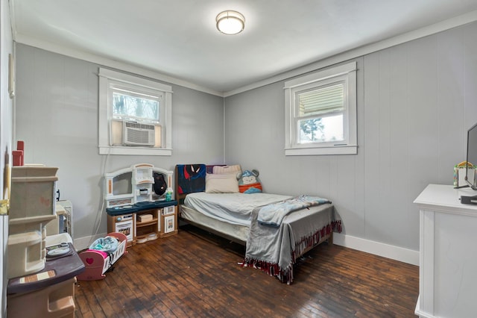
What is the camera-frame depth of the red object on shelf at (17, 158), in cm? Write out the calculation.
Opposite edges: (17, 150), (17, 166)
True size across the line of sight ≈ 10.7 cm
Apparent size = 166 - 150 = 16 px
Focal length ≈ 220 px
Distance from the camera = focal length × true size / apparent size = 220 × 10.7 / 16 = 147.1 cm
